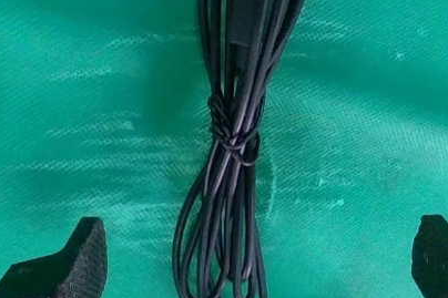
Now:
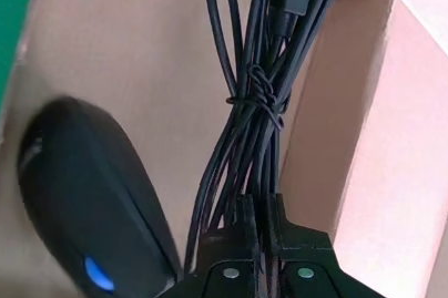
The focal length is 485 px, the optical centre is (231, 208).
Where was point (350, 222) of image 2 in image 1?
out of view
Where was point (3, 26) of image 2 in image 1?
out of view
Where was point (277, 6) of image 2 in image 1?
moved
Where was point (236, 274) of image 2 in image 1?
on the gripper
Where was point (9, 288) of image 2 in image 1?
out of view
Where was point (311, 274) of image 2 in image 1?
on the gripper
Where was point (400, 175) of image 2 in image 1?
out of view
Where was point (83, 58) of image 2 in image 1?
out of view
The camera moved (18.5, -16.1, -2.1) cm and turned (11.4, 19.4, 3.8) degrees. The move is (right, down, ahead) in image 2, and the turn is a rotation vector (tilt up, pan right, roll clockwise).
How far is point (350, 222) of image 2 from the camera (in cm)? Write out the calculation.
In image 1: out of view, so can't triangulate
Depth ≈ 31.9 cm
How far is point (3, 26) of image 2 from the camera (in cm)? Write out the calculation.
In image 1: out of view, so can't triangulate
Depth ≈ 21.9 cm
